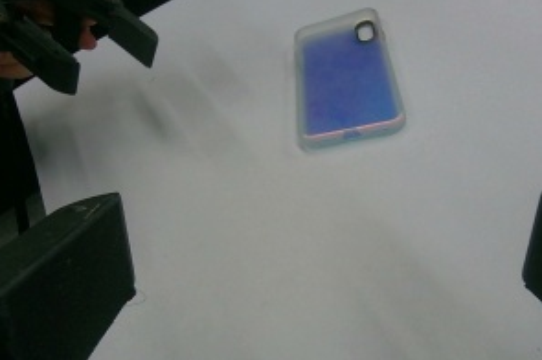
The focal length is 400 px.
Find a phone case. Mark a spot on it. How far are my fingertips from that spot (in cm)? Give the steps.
Where the fingertips would meet: at (330, 236), depth ≈ 11.2 cm
Phone case: at (348, 79), depth ≈ 31.0 cm
Forward = object depth − fingertip depth = 31.0 − 11.2 = 19.8 cm
Right of the fingertips ≈ 2.9 cm
Down from the fingertips ≈ -11.0 cm
Straight-line distance = √(forward² + right² + down²) = √(19.8² + 2.9² + (-11.0)²) = 22.8 cm
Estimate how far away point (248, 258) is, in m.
0.236
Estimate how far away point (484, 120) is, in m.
0.250
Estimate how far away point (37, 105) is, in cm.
42.4
